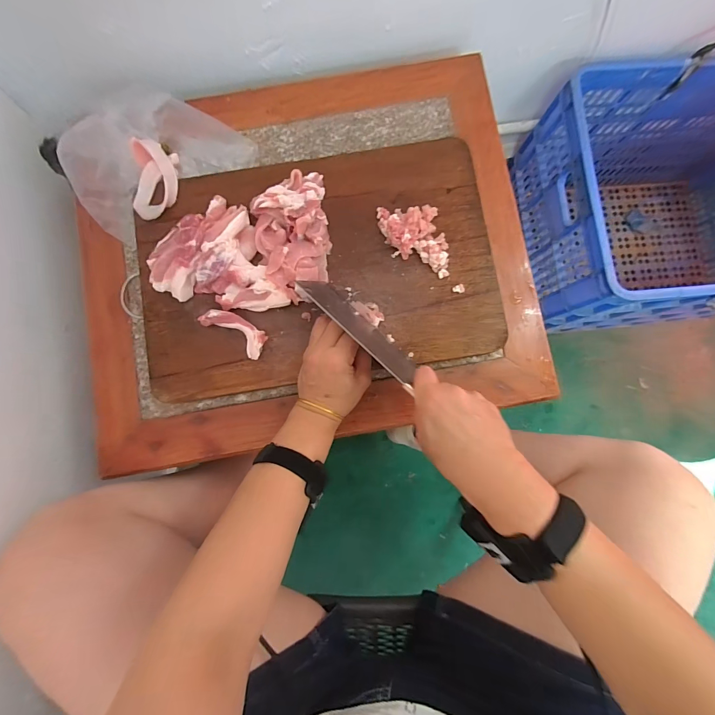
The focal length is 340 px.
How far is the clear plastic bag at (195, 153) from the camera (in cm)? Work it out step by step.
Edge pixels: (100, 227), (241, 134)
Real size ≈ 24.0 cm
Size in the image = √((241 - 100)² + (227 - 134)²) = 169 px
Depth = focal length × real size / size in the image = 340 × 24.0 / 169 = 48.3 cm
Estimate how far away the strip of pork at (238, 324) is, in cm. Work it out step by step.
Edge pixels: (200, 315), (259, 357)
Real size ≈ 9.0 cm
Size in the image = √((259 - 200)² + (357 - 315)²) = 72 px
Depth = focal length × real size / size in the image = 340 × 9.0 / 72 = 42.5 cm
